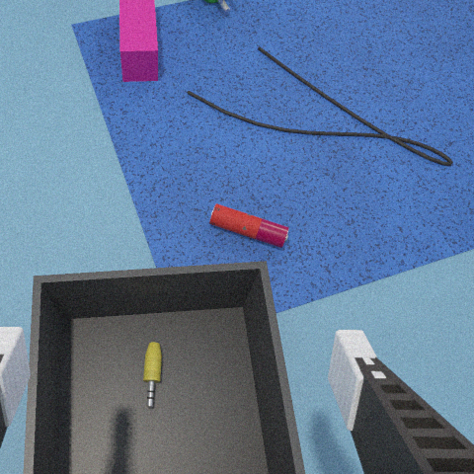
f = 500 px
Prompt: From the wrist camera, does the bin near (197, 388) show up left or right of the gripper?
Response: Right

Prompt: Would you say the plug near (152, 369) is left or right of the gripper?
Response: Left

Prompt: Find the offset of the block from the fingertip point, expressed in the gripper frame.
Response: Left by 0.031 m, up by 0.060 m and forward by 0.285 m

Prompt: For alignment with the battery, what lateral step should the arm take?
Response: Right by 0.045 m

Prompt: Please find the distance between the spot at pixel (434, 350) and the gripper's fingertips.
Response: 0.226 m

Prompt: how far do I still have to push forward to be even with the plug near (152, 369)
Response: 0.105 m

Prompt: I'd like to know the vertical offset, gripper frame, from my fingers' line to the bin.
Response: Down by 0.110 m

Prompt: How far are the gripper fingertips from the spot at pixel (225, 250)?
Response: 0.191 m

